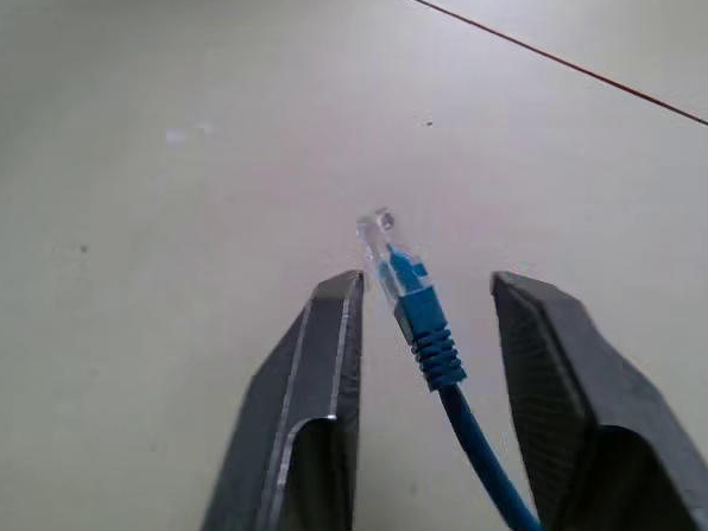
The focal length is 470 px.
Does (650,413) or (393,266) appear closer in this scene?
(650,413)

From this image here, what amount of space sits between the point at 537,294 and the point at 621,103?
153 mm

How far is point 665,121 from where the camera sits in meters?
0.187

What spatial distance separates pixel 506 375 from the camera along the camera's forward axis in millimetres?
89

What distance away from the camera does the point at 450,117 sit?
18.8 centimetres

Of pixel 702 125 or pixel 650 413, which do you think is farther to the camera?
pixel 702 125

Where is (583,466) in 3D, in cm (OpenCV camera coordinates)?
(3.0, 2.7, 6.2)

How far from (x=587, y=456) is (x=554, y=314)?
22mm

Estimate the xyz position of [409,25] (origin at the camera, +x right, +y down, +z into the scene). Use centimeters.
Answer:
(2.6, -11.4, 21.9)

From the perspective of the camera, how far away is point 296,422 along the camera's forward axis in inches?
2.35

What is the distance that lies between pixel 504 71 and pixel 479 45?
2.0 centimetres

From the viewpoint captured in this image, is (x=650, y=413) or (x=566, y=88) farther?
(x=566, y=88)

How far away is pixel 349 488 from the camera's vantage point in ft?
0.229

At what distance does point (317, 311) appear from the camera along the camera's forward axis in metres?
0.078

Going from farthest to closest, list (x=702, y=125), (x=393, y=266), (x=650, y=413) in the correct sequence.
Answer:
1. (x=702, y=125)
2. (x=393, y=266)
3. (x=650, y=413)

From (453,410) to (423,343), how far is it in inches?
0.54

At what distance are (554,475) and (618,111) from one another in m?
0.173

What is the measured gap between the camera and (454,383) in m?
0.091

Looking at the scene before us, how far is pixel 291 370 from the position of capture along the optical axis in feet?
0.220

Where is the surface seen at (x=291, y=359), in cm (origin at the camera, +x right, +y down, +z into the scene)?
(-0.9, 1.4, 6.9)

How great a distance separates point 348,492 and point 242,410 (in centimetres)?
2.1

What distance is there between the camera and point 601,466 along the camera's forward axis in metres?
0.061

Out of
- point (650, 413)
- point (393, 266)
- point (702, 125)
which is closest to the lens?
point (650, 413)
